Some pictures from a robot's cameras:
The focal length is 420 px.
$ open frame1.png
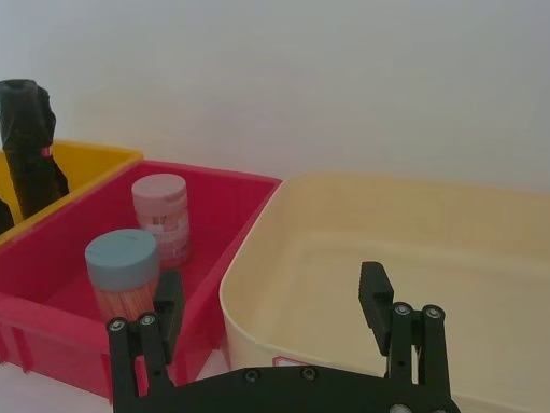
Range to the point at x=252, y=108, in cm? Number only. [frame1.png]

50.6

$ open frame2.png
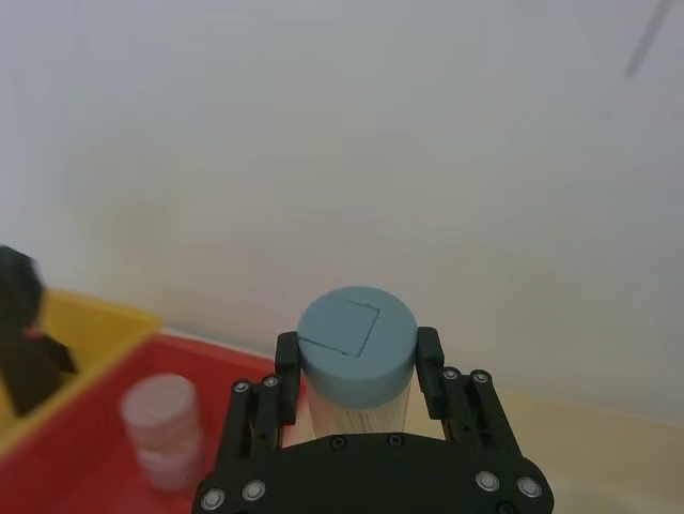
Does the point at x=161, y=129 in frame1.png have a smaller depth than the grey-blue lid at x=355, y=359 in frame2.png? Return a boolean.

False

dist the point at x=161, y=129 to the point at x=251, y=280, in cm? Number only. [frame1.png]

30.4

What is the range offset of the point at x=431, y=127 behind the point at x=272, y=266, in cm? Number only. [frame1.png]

6.3

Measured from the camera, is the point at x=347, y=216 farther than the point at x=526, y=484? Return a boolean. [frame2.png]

True

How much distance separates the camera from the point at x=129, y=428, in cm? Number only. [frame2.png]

29.5

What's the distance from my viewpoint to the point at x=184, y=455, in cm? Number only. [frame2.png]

31.4

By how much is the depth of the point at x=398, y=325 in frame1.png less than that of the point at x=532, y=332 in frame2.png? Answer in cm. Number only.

22.0

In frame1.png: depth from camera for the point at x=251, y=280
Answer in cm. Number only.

33.2

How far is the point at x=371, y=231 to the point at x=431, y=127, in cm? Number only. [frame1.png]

12.8

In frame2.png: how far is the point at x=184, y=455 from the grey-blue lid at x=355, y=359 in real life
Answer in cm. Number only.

22.9

